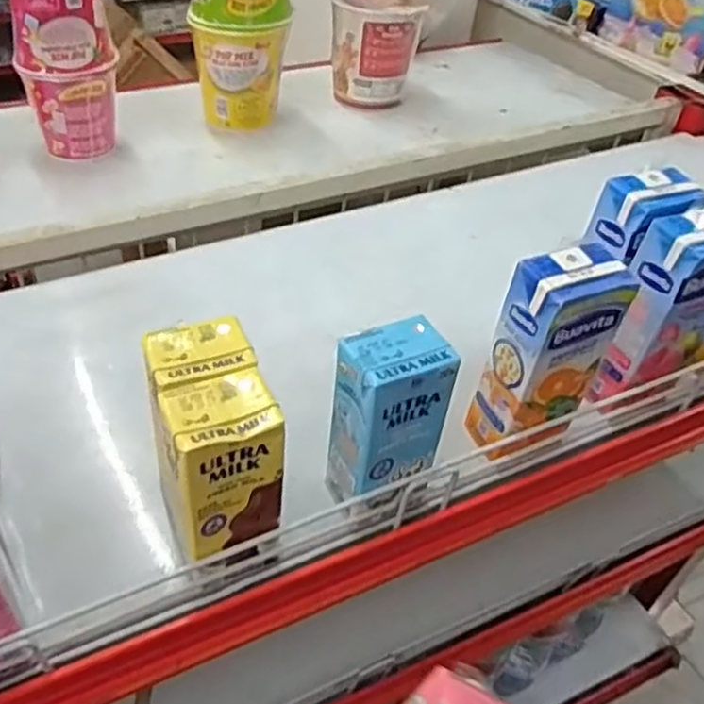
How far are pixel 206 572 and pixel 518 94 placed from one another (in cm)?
73.1

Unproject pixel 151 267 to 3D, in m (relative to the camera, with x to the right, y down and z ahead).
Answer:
(-0.163, -0.068, 0.548)

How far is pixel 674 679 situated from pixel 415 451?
1.548 meters

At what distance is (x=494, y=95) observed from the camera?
0.869 meters

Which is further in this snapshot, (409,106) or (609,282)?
(409,106)

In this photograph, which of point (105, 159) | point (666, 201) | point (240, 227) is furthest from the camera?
point (105, 159)

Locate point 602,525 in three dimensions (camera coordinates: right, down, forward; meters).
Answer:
(0.252, 0.177, 0.743)

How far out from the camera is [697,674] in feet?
5.315

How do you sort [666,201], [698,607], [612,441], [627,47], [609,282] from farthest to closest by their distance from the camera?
[698,607] > [627,47] > [612,441] > [666,201] > [609,282]

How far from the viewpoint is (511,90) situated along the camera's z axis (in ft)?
2.930

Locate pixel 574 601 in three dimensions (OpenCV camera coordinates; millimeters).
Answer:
(209, 238, 692)

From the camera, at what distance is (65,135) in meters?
0.646

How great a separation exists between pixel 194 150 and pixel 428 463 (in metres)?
0.471

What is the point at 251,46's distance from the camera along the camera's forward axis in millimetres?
680

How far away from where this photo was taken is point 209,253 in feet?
1.863

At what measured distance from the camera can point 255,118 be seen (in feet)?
2.432

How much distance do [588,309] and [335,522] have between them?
0.177m

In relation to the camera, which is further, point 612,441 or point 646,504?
point 646,504

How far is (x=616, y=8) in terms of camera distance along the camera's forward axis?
1.003 m

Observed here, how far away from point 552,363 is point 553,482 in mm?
110

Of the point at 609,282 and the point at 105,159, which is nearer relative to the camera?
the point at 609,282

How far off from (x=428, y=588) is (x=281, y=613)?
276 mm

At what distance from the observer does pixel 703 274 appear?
0.409 metres
